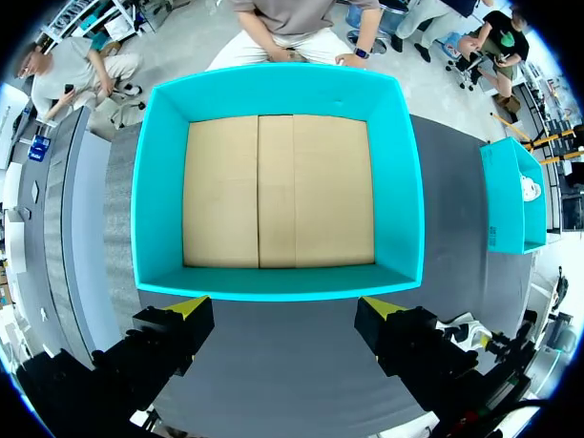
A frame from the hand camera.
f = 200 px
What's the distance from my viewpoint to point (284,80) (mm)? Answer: About 246 millimetres from the camera.
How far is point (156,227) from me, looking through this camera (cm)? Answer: Roughly 25.2 centimetres.
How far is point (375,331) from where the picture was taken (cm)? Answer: 7.9 centimetres.
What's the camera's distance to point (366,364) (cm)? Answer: I'd estimate 34.4 centimetres.
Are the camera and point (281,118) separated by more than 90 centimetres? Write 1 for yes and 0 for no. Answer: 0
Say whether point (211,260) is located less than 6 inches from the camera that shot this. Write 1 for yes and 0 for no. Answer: 0
